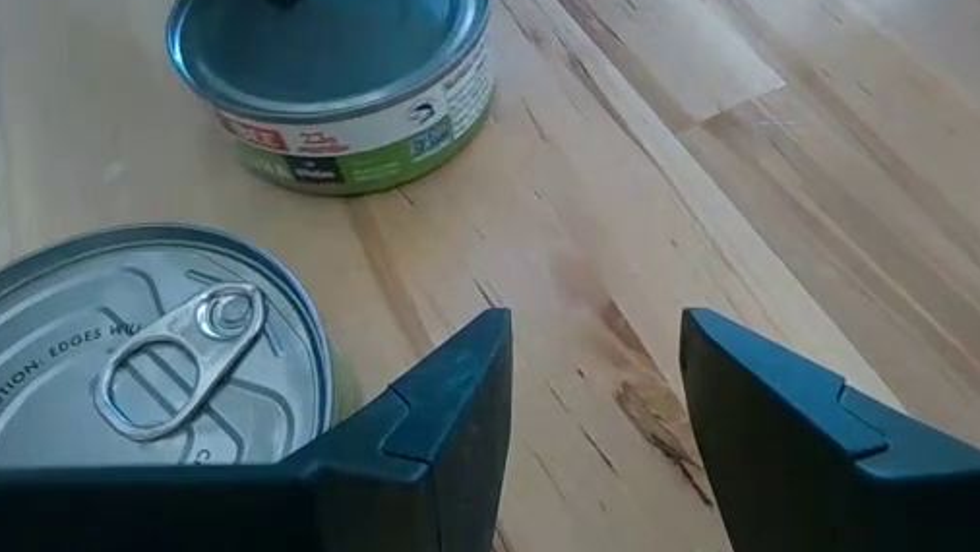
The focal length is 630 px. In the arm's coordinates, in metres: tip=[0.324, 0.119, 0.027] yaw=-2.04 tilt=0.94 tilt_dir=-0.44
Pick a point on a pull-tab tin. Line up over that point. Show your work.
Pull-tab tin: at (111, 382)
Going straight down, the gripper lands at: (602, 406)
Offset right in the picture ≈ -0.091 m
Offset up in the picture ≈ -0.006 m, ignoring height (the point only appears above the landing spot because of the viewpoint)
Picture right, in the arm's axes = (cos(yaw), sin(yaw)) = (cos(-2.04), sin(-2.04)) = (-0.452, -0.892)
Picture up, in the arm's axes = (-sin(yaw), cos(yaw)) = (0.892, -0.452)
Move = offset right · picture right + offset up · picture up = -0.091 · (-0.452, -0.892) + (-0.006) · (0.892, -0.452) = (0.036, 0.084) m
Goal = tip + move = (0.324, 0.119) + (0.036, 0.084) = (0.360, 0.203) m
Length of the move = √(0.036² + 0.084²) = 0.091 m
Lined up to begin with (within 0.02 m)? 0.091 ≥ 0.02, so no
